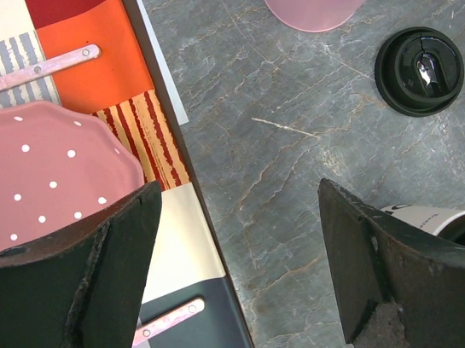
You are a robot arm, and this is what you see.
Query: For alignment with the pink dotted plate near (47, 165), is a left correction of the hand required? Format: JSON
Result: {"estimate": true}
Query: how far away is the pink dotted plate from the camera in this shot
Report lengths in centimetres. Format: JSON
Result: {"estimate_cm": 30.1}
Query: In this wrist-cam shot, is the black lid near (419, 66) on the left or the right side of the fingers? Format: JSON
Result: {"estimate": "right"}
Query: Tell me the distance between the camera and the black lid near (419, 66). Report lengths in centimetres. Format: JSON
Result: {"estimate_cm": 31.6}
